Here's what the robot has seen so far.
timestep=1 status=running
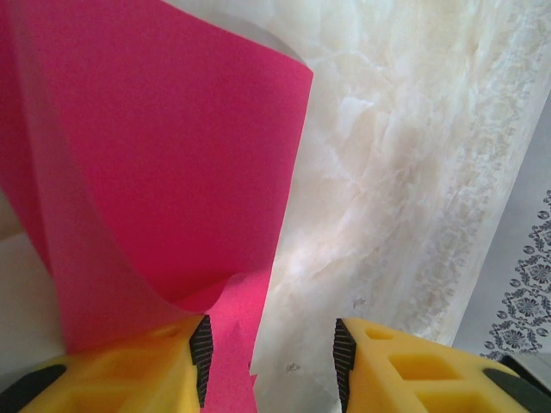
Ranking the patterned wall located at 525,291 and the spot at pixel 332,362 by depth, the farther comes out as the patterned wall located at 525,291.
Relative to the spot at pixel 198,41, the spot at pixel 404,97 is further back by 0.076 m.
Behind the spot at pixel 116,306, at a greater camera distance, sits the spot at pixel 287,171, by 0.027 m.
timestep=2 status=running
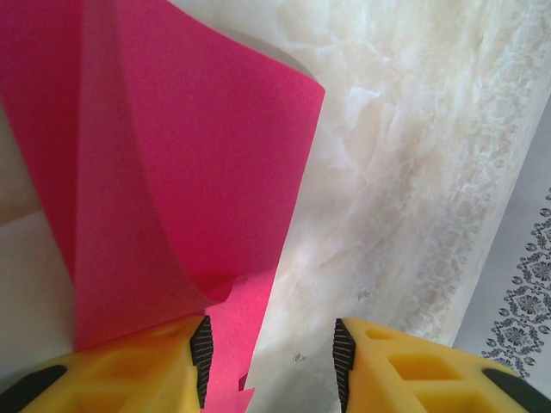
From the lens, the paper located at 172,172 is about 0.072 m away.
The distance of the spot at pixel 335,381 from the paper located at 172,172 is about 0.167 m.
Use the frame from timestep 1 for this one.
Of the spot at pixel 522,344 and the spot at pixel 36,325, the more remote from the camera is the spot at pixel 522,344.
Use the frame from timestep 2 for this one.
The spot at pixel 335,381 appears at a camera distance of 0.189 m.
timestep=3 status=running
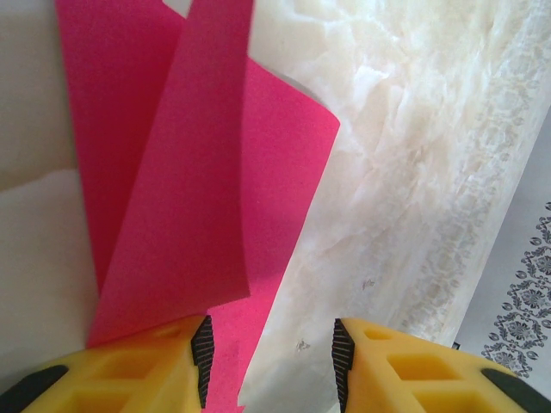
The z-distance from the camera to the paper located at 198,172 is 0.074 m.
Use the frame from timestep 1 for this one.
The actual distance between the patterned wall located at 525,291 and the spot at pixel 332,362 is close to 0.530 m.
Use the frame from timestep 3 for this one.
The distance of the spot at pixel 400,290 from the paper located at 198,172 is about 0.191 m.
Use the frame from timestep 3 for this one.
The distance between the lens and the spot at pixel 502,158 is 0.335 m.
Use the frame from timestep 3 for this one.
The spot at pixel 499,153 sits 0.320 m from the camera.
